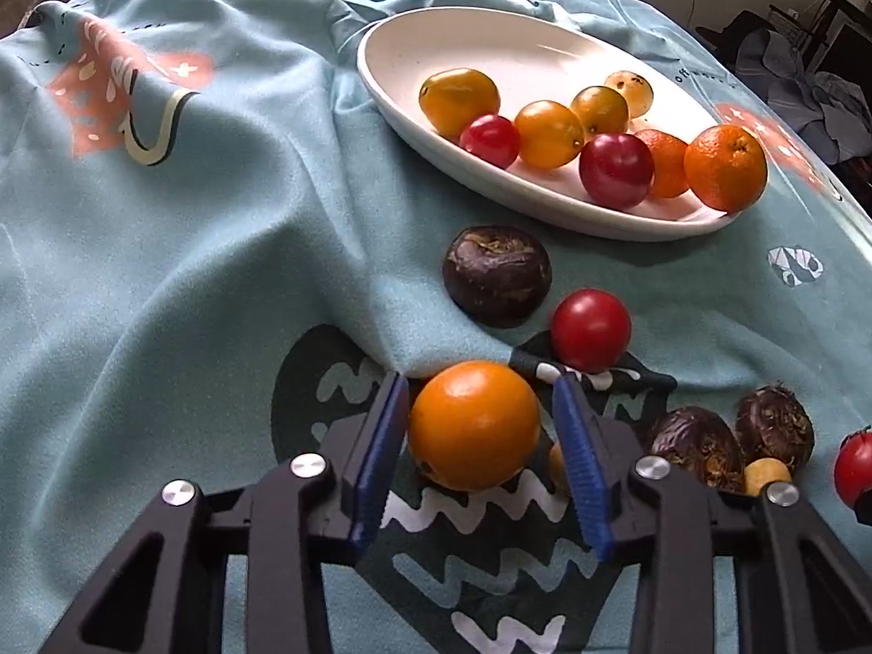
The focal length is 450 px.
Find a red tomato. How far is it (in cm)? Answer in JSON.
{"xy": [589, 323], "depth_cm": 15.3}
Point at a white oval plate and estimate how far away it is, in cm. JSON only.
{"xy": [533, 57], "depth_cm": 33.2}
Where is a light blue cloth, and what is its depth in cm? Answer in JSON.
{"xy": [105, 313], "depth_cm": 12.0}
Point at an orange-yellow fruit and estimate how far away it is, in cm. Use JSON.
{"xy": [477, 415], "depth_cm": 11.3}
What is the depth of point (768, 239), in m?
0.259
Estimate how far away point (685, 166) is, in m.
0.209
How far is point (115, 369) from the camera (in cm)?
9.7
